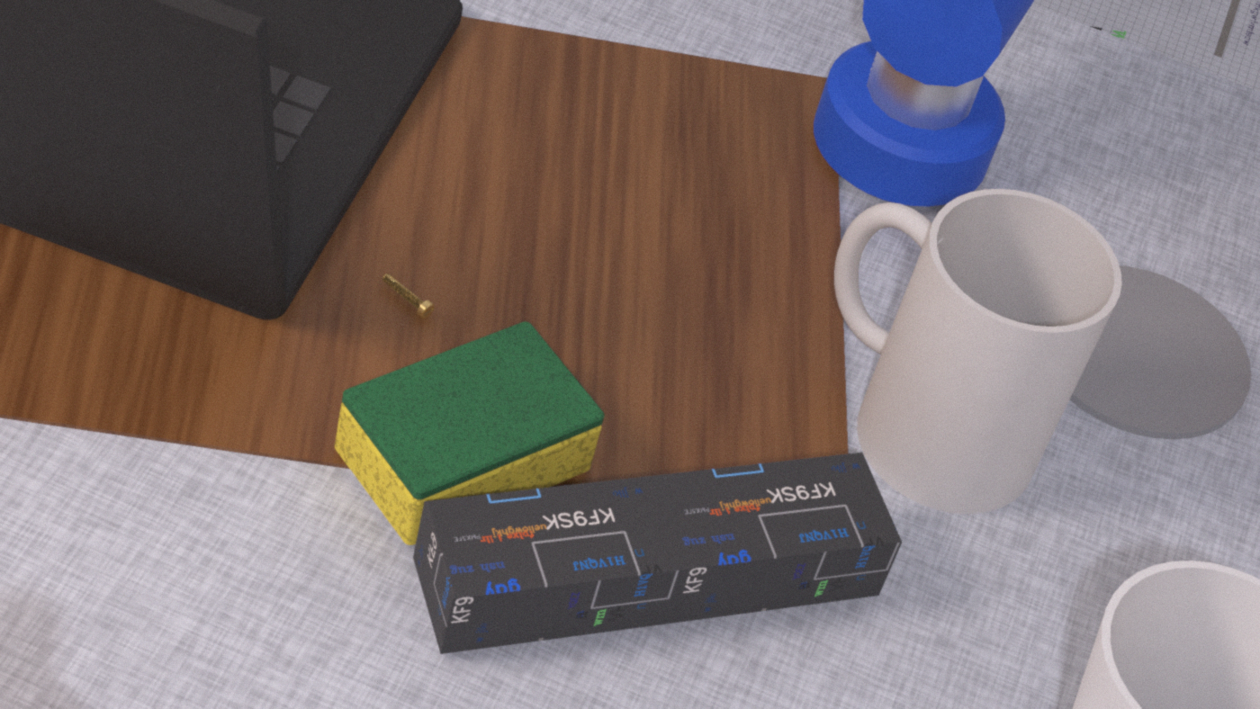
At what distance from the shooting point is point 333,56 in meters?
1.097

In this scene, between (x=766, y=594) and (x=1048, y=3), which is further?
(x=1048, y=3)

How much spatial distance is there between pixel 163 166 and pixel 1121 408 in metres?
0.420

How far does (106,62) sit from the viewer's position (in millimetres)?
863

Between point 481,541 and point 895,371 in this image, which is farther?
point 895,371

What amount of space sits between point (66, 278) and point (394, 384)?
0.153 metres

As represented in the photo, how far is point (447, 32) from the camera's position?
44.29 inches

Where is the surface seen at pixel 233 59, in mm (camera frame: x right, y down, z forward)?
(-134, -100, 831)

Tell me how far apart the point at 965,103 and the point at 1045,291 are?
0.134 meters

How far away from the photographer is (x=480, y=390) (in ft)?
3.117

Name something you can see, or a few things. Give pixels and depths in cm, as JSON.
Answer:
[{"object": "mug", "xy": [970, 364], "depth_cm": 94.3}, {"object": "sponge", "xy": [467, 426], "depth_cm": 93.7}]

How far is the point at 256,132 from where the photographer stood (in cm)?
86.8

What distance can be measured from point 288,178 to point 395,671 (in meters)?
0.244

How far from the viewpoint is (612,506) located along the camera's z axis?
922 mm

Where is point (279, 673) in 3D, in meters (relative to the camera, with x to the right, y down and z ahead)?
(-0.127, 0.115, 0.890)

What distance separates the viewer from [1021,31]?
1.226 meters

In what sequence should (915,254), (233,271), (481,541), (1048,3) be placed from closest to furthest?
(481,541), (233,271), (915,254), (1048,3)

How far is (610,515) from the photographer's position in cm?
91.9
